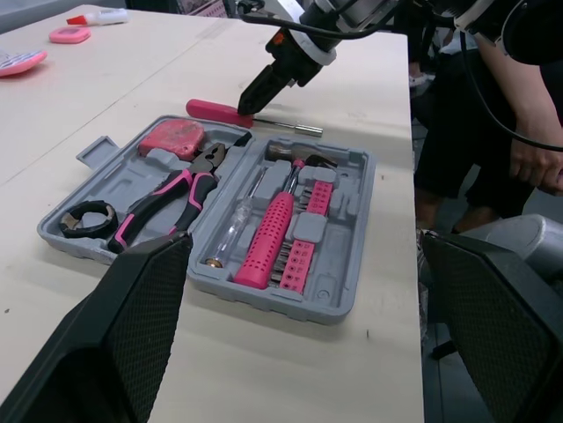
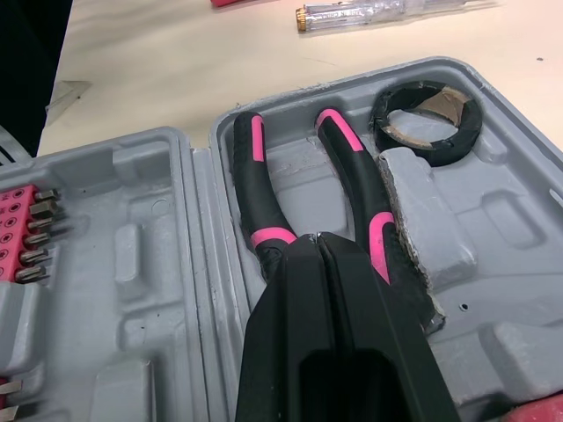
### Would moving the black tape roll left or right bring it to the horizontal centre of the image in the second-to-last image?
right

